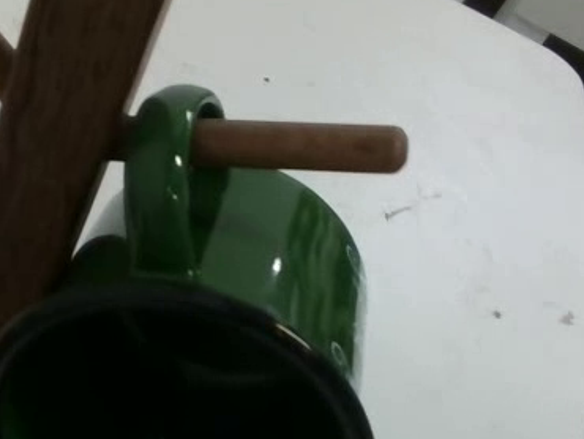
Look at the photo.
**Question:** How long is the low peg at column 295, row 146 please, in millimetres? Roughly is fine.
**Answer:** 44 mm

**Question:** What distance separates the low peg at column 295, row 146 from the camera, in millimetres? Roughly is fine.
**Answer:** 195 mm

